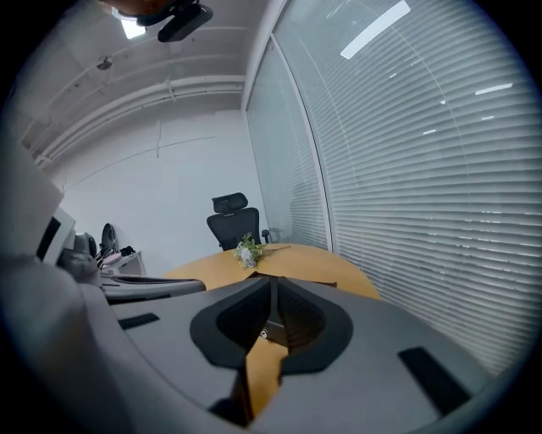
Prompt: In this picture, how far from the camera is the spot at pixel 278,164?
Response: Estimated at 109.5 cm.

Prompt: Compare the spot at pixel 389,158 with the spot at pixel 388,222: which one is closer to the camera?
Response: The spot at pixel 389,158 sits closer.

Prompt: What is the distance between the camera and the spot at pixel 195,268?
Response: About 63.6 cm from the camera.

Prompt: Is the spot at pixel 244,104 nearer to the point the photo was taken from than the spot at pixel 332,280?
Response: nope

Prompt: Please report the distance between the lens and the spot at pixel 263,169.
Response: Looks like 145.9 cm.

